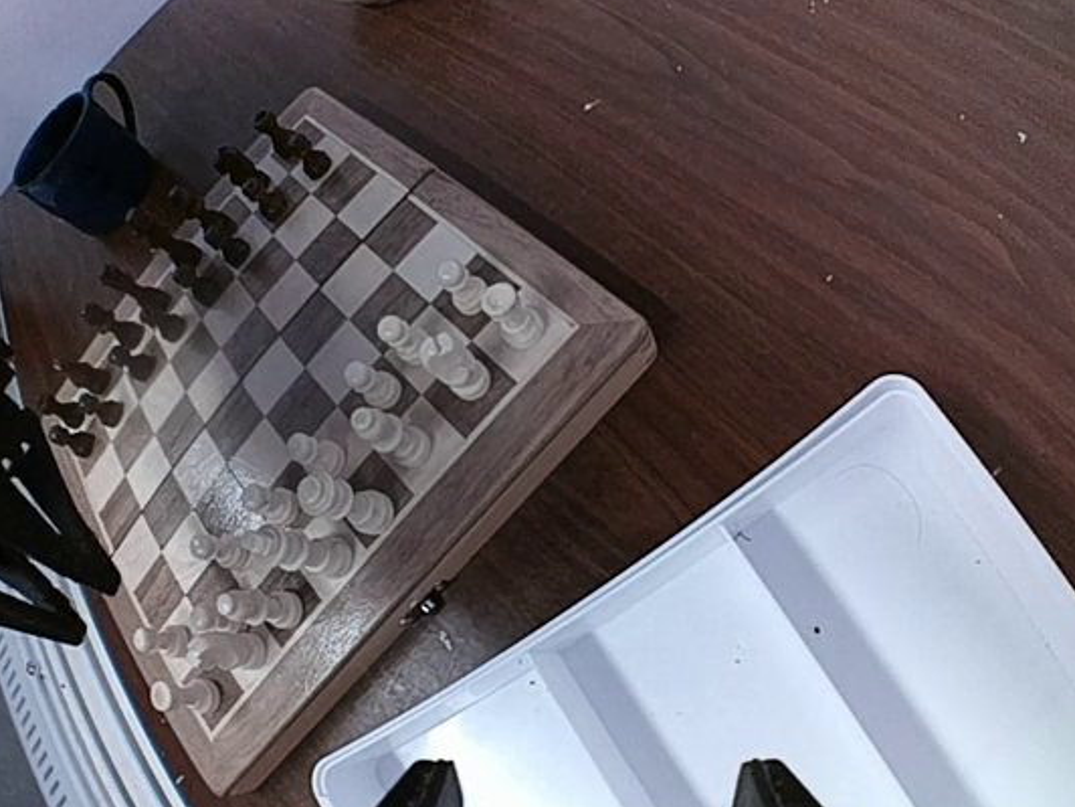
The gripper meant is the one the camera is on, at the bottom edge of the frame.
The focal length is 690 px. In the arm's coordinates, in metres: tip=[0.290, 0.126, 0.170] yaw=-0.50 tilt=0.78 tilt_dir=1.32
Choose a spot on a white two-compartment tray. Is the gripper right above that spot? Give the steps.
White two-compartment tray: pixel (686, 650)
Going straight down, the gripper lands at: (698, 714)
Offset right in the picture ≈ -0.003 m
Offset up in the picture ≈ 0.024 m
Picture right, in the arm's axes = (cos(yaw), sin(yaw)) = (cos(-0.50), sin(-0.50)) = (0.878, -0.479)
Picture up, in the arm's axes = (-sin(yaw), cos(yaw)) = (0.479, 0.878)
Move = offset right · picture right + offset up · picture up = -0.003 · (0.878, -0.479) + 0.024 · (0.479, 0.878) = (0.009, 0.023) m
New position = tip + move = (0.290, 0.126) + (0.009, 0.023) = (0.299, 0.149) m
Distance to move = √(0.009² + 0.023²) = 0.025 m
Lined up (within 0.02 m)? 0.025 ≥ 0.02, so no
